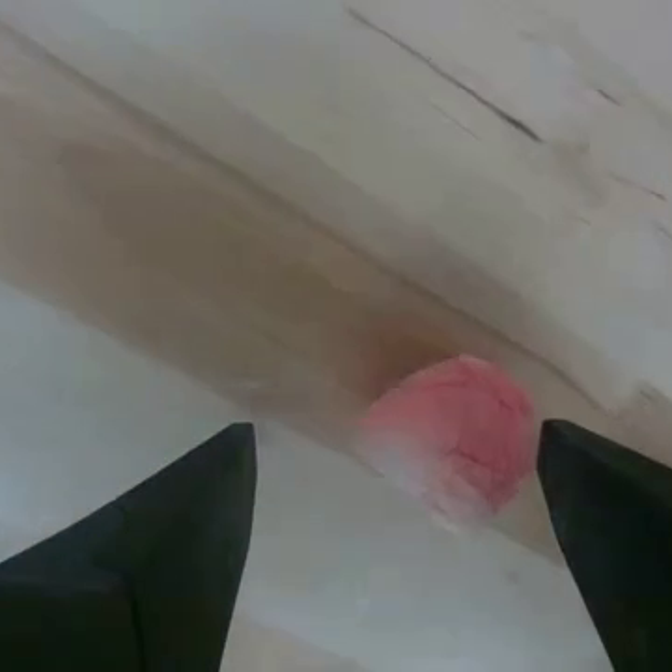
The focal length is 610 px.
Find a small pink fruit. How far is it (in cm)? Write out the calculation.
Pixel: (454, 434)
Edges: (402, 381), (514, 494)
Apparent size = √((514 - 402)² + (494 - 381)²) = 159 px
Real size ≈ 2.8 cm
Depth = focal length · real size / apparent size = 610 · 2.8 / 159 = 10.7 cm
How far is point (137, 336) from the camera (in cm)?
10.3
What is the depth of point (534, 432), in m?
0.119
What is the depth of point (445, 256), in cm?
10.5
